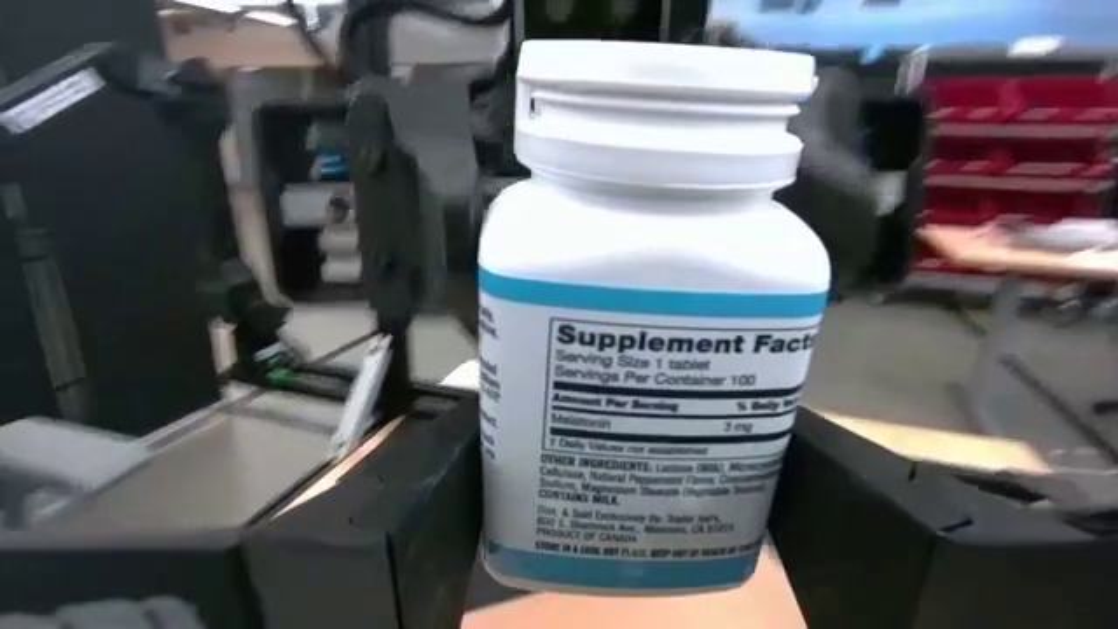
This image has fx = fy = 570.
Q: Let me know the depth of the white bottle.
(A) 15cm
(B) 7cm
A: B
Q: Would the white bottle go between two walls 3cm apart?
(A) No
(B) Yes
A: A
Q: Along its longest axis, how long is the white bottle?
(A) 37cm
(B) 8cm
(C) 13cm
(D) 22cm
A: B
